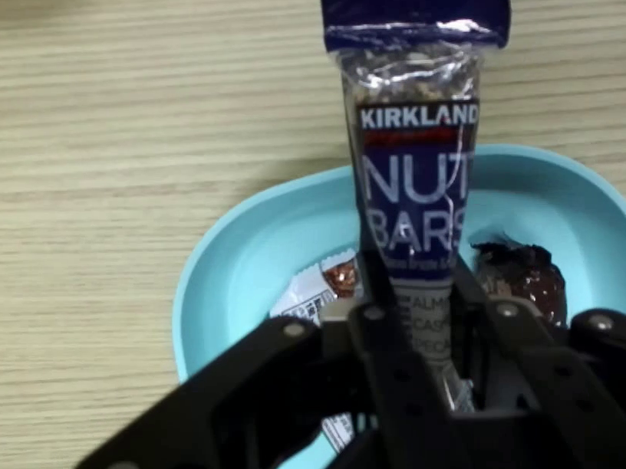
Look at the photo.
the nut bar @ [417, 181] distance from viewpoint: 0.144 m
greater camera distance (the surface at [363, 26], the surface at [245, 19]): the surface at [245, 19]
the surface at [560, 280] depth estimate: 0.219 m
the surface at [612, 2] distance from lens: 0.213 m
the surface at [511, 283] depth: 0.218 m
